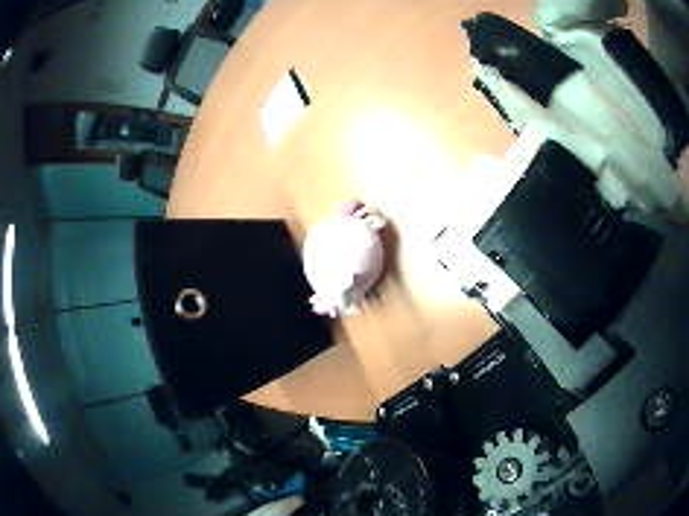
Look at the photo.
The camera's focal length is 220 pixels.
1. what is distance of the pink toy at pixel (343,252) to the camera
0.262 meters
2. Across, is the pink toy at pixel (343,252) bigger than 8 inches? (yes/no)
No
